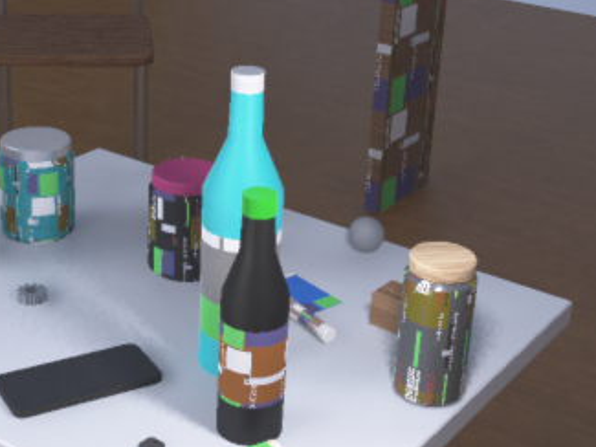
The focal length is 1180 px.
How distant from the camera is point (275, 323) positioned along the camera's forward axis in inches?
39.59

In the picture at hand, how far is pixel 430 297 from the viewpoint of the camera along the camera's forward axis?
1.074 metres

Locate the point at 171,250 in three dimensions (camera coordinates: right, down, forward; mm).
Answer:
(-141, 30, 1305)

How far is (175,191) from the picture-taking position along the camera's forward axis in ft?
4.195

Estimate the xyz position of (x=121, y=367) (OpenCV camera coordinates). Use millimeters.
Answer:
(-171, 139, 1140)

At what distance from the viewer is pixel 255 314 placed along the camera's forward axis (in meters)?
0.995

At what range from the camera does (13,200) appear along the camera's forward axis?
53.78 inches

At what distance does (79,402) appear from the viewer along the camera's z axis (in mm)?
1090

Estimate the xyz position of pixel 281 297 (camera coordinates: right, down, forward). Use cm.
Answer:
(-1.4, 6.3, 100.3)

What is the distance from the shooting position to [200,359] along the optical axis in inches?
45.79

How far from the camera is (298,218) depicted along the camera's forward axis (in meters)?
1.501

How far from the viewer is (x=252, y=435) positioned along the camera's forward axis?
1045 millimetres
